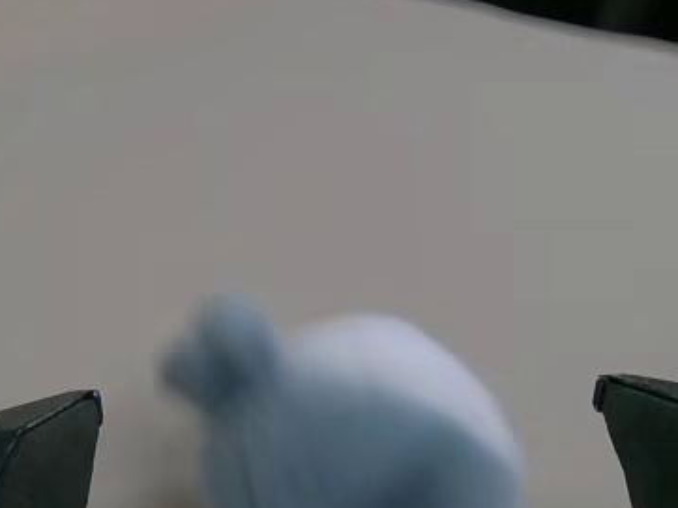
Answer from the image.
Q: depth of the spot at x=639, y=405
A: 9.8 cm
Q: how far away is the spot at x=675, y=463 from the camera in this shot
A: 8.9 cm
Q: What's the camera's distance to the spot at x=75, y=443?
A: 9.1 cm
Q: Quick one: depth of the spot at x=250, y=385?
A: 13.1 cm
